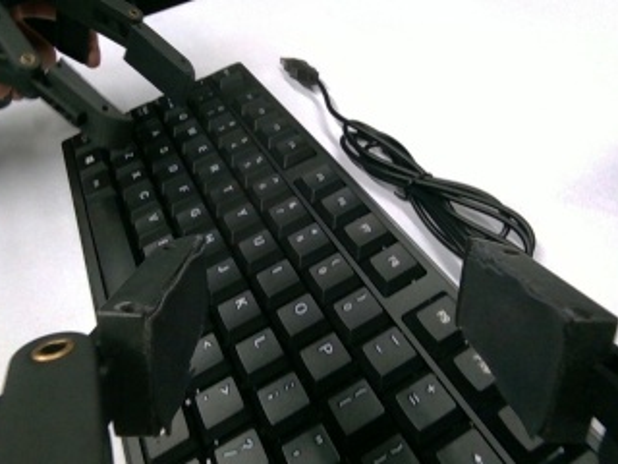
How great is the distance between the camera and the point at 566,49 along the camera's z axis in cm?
27.4

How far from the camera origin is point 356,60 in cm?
29.9

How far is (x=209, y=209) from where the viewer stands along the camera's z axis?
203 millimetres

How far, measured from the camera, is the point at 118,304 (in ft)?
0.220

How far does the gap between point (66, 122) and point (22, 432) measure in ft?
1.011

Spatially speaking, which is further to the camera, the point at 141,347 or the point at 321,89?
the point at 321,89

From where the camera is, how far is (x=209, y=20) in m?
0.380

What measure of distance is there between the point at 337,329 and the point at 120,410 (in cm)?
9.6

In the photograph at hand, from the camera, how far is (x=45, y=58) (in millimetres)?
220

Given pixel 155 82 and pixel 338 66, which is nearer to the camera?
pixel 155 82

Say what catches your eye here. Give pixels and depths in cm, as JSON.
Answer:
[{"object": "keys", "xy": [269, 240], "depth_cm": 17.9}]

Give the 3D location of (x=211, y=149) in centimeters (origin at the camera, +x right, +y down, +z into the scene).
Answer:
(-5.3, -4.4, 22.4)

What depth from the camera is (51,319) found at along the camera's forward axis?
19.1cm

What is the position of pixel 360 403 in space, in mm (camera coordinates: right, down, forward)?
(16, 53, 132)

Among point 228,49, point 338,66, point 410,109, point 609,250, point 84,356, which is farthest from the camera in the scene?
point 228,49

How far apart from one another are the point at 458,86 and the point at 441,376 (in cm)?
19.4

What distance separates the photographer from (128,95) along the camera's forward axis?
0.313 meters

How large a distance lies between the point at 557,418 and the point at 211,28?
1.274 ft
